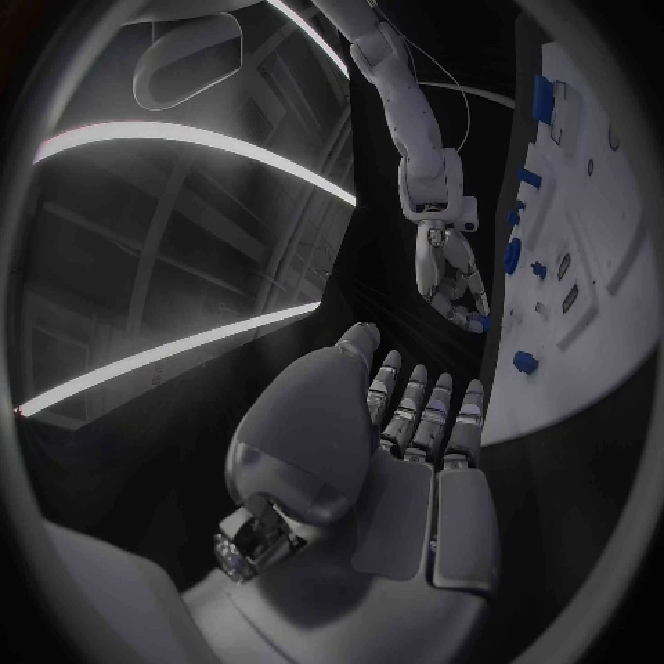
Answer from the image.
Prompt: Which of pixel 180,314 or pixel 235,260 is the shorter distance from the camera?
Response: pixel 180,314

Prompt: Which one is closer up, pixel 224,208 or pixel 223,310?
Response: pixel 224,208

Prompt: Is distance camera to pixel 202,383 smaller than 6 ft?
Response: yes

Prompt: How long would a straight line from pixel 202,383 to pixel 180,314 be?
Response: 4.9 ft

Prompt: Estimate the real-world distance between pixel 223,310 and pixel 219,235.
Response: 2.4 ft

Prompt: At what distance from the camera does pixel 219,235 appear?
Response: 5.8 ft

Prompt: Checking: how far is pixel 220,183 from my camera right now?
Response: 5.2 ft

